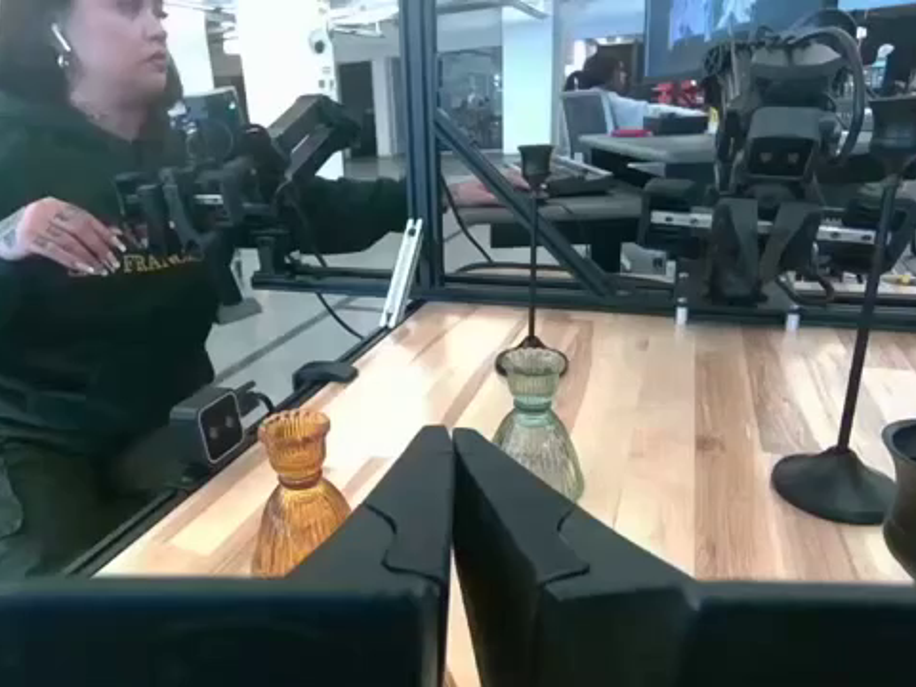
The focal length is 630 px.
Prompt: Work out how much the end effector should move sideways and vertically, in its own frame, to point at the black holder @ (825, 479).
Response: right by 10.1 inches, then down by 6.1 inches

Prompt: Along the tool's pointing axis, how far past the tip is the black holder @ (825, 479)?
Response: roughly 9.3 inches

